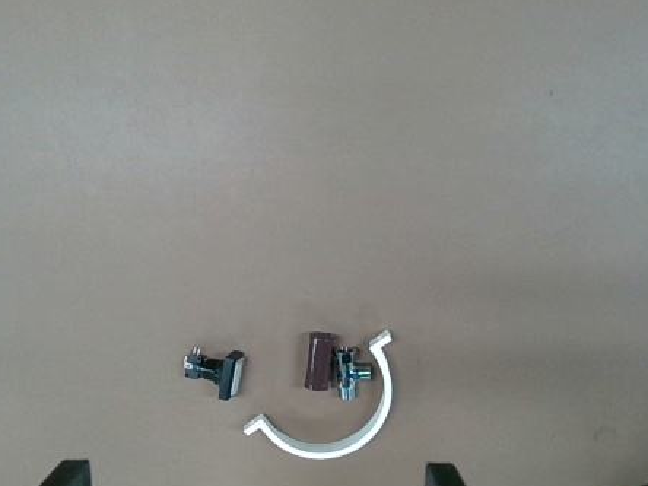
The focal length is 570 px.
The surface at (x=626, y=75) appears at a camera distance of 61.1 centimetres.
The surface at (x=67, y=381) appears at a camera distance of 63.8 centimetres.
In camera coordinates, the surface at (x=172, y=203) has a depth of 62.0 centimetres.
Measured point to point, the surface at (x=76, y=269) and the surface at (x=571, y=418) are 58.8 centimetres apart.
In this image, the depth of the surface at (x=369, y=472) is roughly 65.0 centimetres.
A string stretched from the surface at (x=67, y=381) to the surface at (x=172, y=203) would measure 24.6 centimetres.
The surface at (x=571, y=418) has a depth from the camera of 64.5 centimetres.
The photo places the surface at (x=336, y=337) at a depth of 63.5 centimetres.
